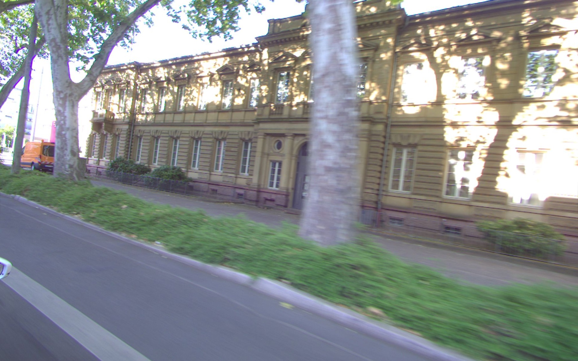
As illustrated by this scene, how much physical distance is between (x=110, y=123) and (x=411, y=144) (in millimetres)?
26522

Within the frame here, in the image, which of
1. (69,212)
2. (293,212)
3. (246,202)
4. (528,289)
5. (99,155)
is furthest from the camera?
(99,155)

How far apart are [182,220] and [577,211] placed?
14111 millimetres

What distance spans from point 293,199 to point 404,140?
22.3ft

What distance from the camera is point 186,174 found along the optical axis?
22.9 m

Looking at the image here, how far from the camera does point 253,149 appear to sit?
61.6ft

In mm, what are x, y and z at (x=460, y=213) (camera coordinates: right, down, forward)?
(7689, 1079, 13456)

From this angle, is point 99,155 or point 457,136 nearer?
point 457,136

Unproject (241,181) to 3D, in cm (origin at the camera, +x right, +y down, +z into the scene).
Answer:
(-328, -46, 2015)

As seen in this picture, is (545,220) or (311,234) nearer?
(311,234)

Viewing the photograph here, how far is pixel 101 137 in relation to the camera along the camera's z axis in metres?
29.0

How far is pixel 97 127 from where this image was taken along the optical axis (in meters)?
28.8

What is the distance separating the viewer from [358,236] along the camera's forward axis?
16.1 feet

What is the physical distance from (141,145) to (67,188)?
18.4 m

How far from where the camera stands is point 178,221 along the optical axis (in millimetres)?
6758

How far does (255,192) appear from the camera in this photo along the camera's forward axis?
18162 mm

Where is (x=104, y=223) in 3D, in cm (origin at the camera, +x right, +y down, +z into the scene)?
(-443, 81, 707)

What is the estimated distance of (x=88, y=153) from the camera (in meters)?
30.2

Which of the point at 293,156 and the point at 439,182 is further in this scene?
the point at 293,156

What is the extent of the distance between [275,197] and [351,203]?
13.2 m

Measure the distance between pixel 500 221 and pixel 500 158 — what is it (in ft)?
11.5

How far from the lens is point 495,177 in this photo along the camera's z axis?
41.7 feet

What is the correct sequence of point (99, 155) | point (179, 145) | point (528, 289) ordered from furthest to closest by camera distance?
point (99, 155) > point (179, 145) > point (528, 289)
